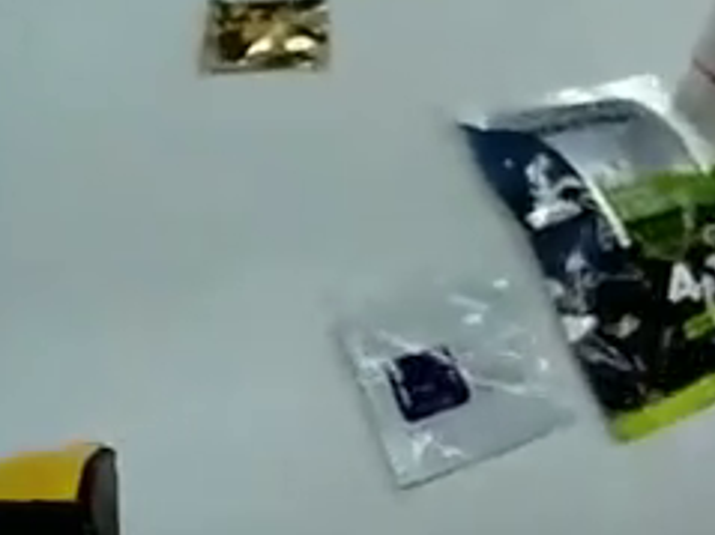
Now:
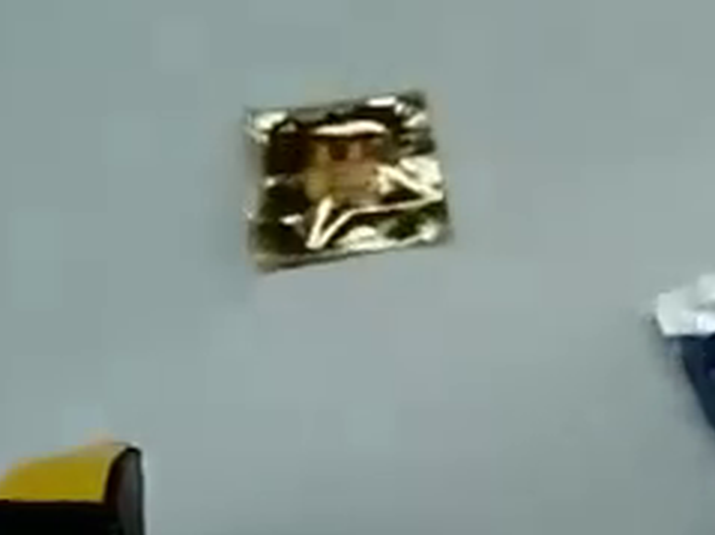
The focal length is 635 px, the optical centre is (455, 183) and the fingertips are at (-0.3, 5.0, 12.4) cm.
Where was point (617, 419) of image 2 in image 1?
[418, 168]
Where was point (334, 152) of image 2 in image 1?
[262, 17]
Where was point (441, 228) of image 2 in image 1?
[323, 60]
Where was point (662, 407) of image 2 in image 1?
[451, 165]
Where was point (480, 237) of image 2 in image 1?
[347, 67]
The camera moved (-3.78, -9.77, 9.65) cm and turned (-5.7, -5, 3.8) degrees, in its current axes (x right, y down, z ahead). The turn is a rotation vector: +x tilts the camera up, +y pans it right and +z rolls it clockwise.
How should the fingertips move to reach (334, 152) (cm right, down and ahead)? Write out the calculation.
In image 1: (262, 17)
Lens distortion: noticeable, but triangulation still works here
With the camera's turn undone = (262, 17) rotated by (5.7, 5, -3.8) degrees = (304, -36)
Disparity in y = -36 - 152 = -188 px
Pixels from centre = -36 - 183 = -219 px
Depth = (focal length * move down - pixels from centre * move ahead) / disparity = (635 * (-9.77) - (-219) * 9.65) / (-188) = (-6203.95 - (-2113.35)) / (-188) = -4090.6 / (-188) = 21.8 cm
Right of the camera = (x - centre x) * depth / focal length = (334 - 455) * 21.8 / 635 = -4.2 cm
Down from the camera = (y - centre y) * depth / focal length = (152 - 183) * 21.8 / 635 = -1.1 cm
Offset = (right, down, depth) - fingertips = (-4.2, -1.1, 21.8) - (-0.3, 5.0, 12.4) = (-3.9, -6.1, 9.4) cm
Would closing now pinch that exact spot? no
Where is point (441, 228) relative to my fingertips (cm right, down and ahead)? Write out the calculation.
In image 1: (323, 60)
Lens distortion: small
With the camera's turn undone = (323, 60) rotated by (5.7, 5, -3.8) degrees = (367, 3)
Disparity in y = 3 - 228 = -225 px
Pixels from centre = 3 - 183 = -180 px
Depth = (focal length * move down - pixels from centre * move ahead) / disparity = (635 * (-9.77) - (-180) * 9.65) / (-225) = (-6203.95 - (-1737)) / (-225) = -4466.95 / (-225) = 19.9 cm
Right of the camera = (x - centre x) * depth / focal length = (441 - 455) * 19.9 / 635 = -0.4 cm
Down from the camera = (y - centre y) * depth / focal length = (228 - 183) * 19.9 / 635 = 1.4 cm
Offset = (right, down, depth) - fingertips = (-0.4, 1.4, 19.9) - (-0.3, 5.0, 12.4) = (-0.1, -3.6, 7.5) cm
Would closing now pinch that exact spot? no
